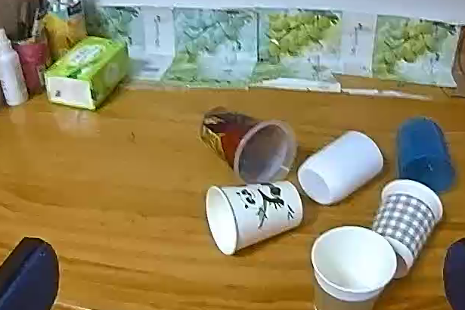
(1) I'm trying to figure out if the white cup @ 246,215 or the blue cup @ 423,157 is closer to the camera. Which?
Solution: The white cup.
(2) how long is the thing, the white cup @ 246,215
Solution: About 0.099 m.
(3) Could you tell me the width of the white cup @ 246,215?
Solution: About 0.060 m.
